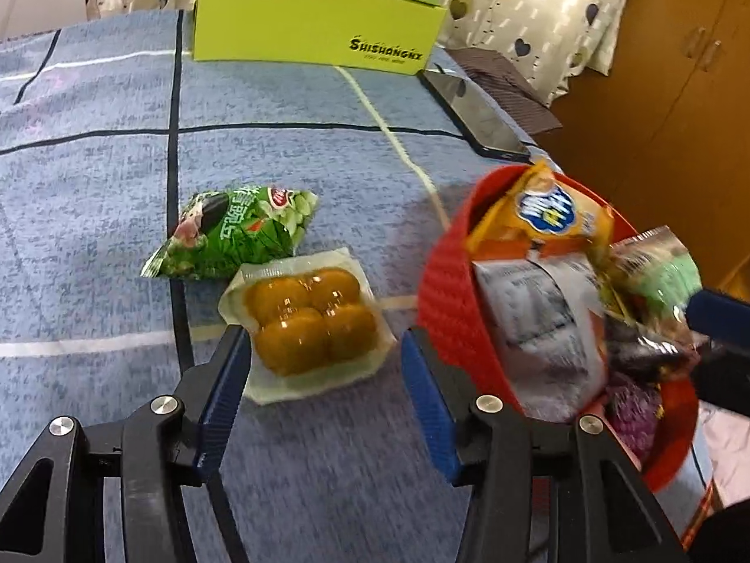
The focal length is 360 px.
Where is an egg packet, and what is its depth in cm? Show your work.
Position in the image: (310, 313)
Edge pixels: (287, 258), (326, 390)
Size in pixels = √((326 - 287)² + (390 - 258)²) = 138 px
Actual size ≈ 6.3 cm
Depth = focal length × actual size / size in pixels = 360 × 6.3 / 138 = 16.4 cm
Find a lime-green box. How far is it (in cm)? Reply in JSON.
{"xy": [270, 2], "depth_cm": 28.6}
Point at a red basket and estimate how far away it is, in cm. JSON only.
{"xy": [447, 297], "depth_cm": 14.9}
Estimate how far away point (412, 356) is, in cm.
10.3
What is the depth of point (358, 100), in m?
0.316
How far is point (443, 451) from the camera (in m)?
0.071
